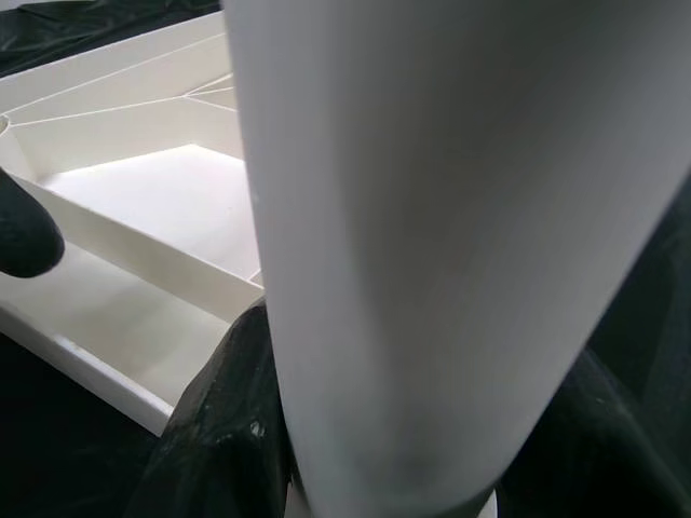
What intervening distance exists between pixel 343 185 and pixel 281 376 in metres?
0.03

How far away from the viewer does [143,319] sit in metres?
0.18

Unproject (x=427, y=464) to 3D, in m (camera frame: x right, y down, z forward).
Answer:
(0.011, 0.028, 0.057)

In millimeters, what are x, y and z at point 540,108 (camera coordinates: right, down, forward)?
(19, -14, 43)

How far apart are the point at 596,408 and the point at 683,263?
170mm

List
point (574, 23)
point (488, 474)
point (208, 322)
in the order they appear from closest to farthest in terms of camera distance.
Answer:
1. point (574, 23)
2. point (488, 474)
3. point (208, 322)

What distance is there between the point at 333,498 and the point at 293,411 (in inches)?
0.57

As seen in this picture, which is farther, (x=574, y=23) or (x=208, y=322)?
(x=208, y=322)

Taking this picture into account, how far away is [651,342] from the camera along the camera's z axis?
161 millimetres

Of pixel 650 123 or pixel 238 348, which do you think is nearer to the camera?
pixel 650 123

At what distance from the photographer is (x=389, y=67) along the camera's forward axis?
4.3 cm

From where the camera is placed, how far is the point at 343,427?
5.8 cm

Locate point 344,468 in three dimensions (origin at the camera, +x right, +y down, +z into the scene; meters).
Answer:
(0.000, 0.030, 0.060)

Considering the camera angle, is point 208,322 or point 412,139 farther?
point 208,322

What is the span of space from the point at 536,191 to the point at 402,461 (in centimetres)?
3.8

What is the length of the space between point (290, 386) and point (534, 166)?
4.2 cm

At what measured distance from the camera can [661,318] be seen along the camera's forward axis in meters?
0.17

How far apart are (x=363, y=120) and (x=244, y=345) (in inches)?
1.53

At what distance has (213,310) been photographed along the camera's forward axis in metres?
0.18

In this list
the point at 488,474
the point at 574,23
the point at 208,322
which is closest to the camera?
the point at 574,23

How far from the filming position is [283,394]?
0.06 metres

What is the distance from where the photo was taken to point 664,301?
17.3cm

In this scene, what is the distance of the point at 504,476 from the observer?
6.3 centimetres
